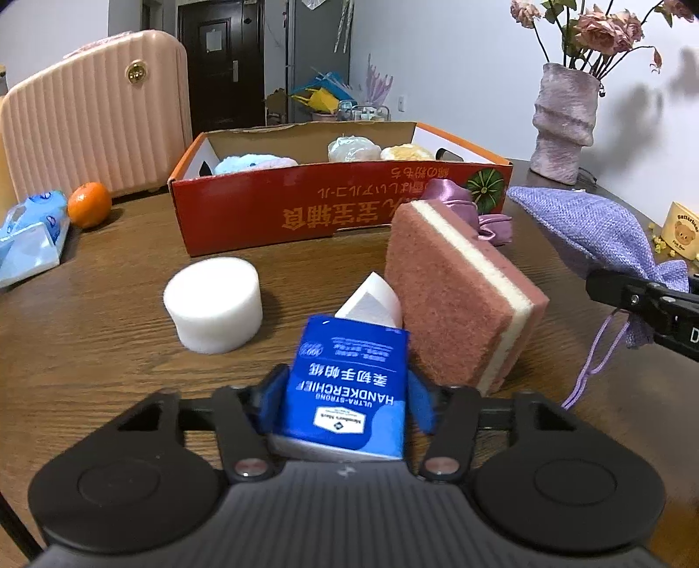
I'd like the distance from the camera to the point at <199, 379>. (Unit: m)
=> 0.164 m
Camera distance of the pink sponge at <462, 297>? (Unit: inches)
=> 5.5 in
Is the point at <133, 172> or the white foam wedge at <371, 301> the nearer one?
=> The white foam wedge at <371, 301>
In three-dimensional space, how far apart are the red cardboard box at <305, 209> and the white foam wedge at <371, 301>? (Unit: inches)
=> 4.8 in
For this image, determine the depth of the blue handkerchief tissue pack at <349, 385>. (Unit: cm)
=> 13.1 cm
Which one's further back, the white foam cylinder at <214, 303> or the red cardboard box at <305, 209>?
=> The red cardboard box
